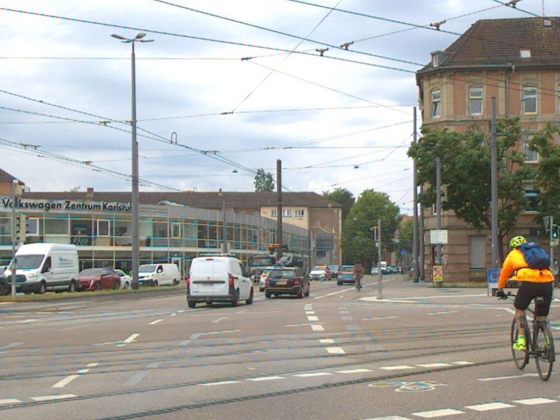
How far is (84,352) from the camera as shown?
1629 centimetres

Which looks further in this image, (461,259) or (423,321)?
(461,259)

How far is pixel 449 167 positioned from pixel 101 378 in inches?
2115

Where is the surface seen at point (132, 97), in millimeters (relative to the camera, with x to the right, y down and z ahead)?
(-8610, -6274, 57736)

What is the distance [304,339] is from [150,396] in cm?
819

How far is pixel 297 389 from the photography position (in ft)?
35.1

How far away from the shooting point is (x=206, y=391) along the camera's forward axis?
10.6m

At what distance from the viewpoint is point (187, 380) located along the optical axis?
11668mm

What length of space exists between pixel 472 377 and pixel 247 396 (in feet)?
10.2

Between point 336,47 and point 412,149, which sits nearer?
point 336,47

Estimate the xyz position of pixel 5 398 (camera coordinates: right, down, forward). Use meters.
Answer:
(-2.89, 1.90, 10.32)

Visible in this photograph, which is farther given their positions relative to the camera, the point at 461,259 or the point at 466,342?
the point at 461,259

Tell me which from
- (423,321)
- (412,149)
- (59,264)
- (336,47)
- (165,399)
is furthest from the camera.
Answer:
(412,149)

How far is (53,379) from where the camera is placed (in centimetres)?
1204

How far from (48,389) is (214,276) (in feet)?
76.7

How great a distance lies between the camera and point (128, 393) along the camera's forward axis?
1061 centimetres

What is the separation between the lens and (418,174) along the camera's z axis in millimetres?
62888

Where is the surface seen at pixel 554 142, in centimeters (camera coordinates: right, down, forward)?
(2043, -482, 7085)

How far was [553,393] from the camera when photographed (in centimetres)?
1044

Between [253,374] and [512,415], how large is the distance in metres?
4.24

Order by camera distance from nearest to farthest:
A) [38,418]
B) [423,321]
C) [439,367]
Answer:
[38,418] < [439,367] < [423,321]

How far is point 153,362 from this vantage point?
1424 cm

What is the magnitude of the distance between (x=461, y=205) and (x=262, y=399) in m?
56.8
